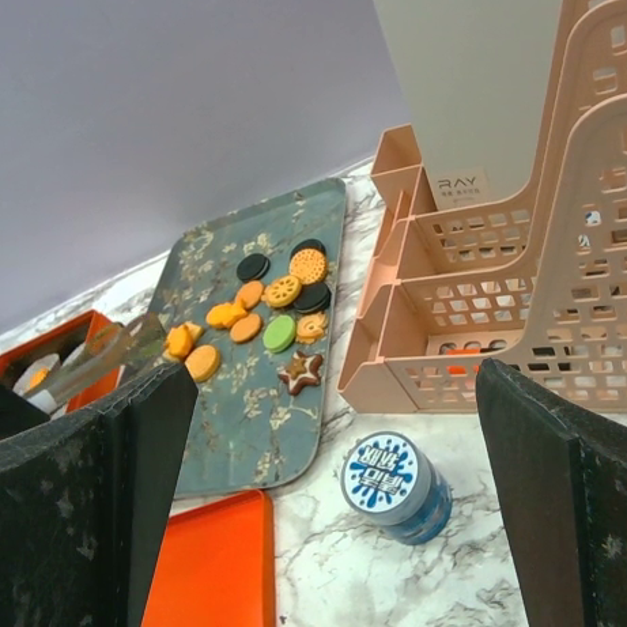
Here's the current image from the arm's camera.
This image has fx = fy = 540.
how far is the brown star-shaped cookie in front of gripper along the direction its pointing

approximately 22.3 centimeters

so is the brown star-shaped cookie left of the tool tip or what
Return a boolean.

true

